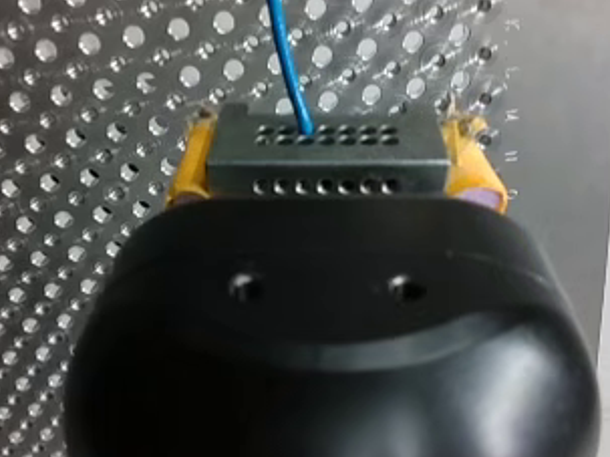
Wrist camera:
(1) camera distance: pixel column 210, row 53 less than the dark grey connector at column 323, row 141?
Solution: no
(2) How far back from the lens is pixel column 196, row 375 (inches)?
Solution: About 2.5 inches from the camera.
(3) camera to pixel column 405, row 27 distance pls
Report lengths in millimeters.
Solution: It's roughly 265 millimeters from the lens.
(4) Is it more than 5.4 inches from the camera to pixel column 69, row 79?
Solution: yes
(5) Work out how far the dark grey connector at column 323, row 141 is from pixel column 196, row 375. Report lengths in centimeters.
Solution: Estimated: 6.0 centimeters.
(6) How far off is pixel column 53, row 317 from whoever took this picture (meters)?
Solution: Looks like 0.324 meters.
